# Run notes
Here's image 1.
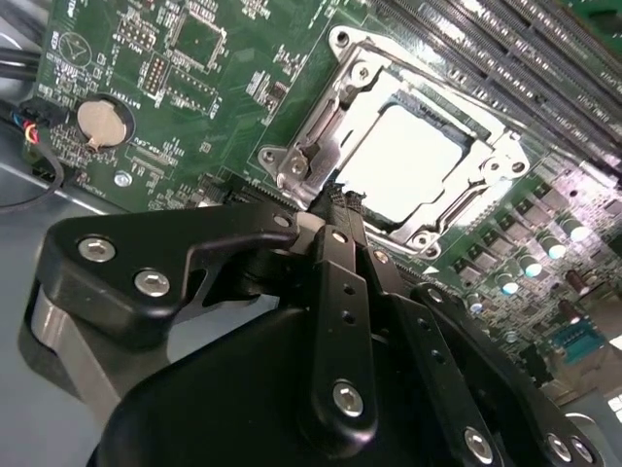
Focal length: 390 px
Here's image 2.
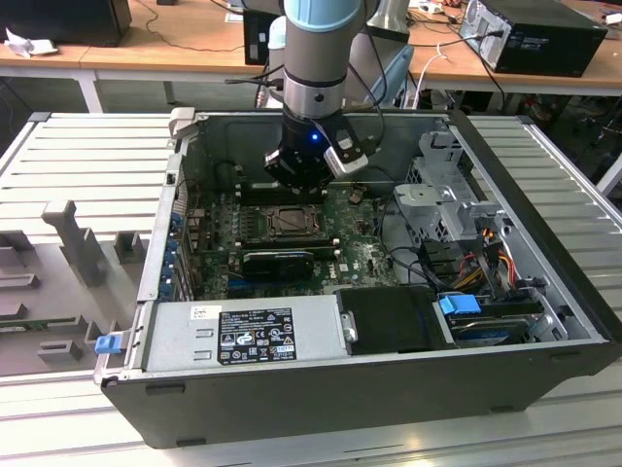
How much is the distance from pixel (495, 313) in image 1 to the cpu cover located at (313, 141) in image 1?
14.6 centimetres
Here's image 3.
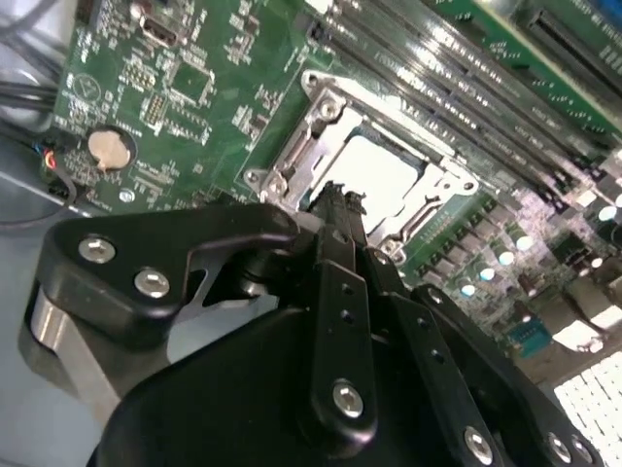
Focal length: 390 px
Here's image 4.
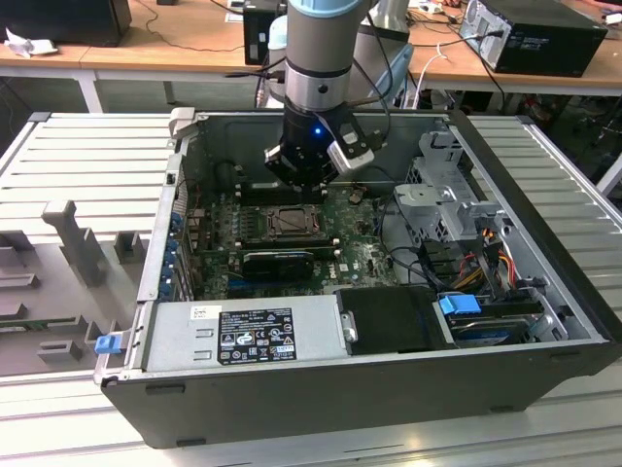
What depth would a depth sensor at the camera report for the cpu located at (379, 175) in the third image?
18.5 centimetres
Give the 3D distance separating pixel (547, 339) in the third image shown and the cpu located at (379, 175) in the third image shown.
15.7 centimetres
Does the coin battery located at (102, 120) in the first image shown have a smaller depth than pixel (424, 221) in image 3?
yes
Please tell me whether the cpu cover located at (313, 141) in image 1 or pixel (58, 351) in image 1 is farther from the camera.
the cpu cover located at (313, 141) in image 1
